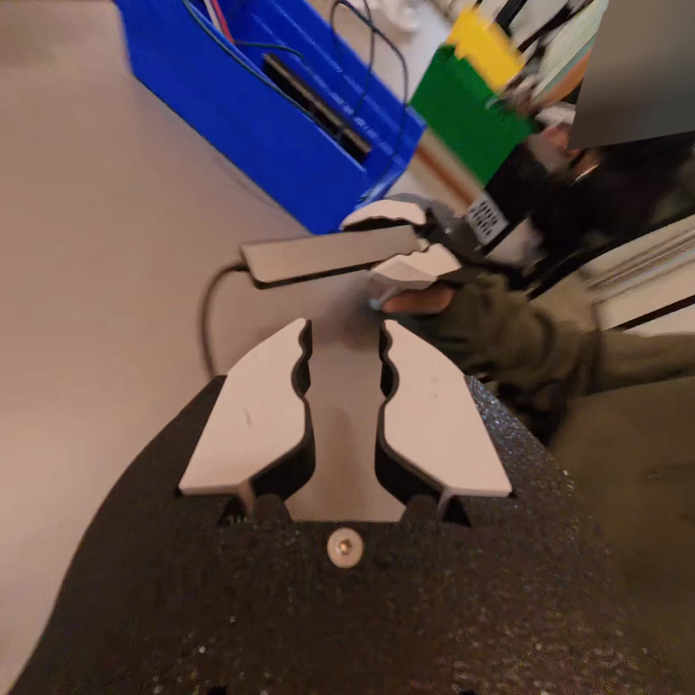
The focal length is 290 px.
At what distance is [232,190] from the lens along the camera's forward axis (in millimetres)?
314

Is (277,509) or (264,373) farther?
(264,373)

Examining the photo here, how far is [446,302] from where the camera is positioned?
294 millimetres

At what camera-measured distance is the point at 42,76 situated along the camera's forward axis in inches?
10.10

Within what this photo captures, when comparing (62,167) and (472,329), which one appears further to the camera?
(472,329)

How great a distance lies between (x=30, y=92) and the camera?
0.25m

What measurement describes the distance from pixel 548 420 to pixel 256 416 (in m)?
0.40

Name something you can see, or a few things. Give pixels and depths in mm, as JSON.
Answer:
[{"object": "blue bin", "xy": [263, 113], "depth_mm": 271}, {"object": "hub", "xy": [327, 256], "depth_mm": 185}]

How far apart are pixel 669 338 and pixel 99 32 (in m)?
0.72

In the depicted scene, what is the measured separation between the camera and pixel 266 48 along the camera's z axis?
15.98 inches

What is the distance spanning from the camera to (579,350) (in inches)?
14.78

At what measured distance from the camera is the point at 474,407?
81mm

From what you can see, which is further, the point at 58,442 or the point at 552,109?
the point at 552,109

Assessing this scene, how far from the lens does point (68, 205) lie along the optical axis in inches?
8.84

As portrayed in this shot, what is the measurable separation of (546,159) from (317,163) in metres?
0.19

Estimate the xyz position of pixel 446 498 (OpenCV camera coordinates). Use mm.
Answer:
(21, 32, 62)

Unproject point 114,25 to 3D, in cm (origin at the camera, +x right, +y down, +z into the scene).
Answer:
(-25.9, -35.8, 32.4)

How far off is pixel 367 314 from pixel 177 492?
0.29 m
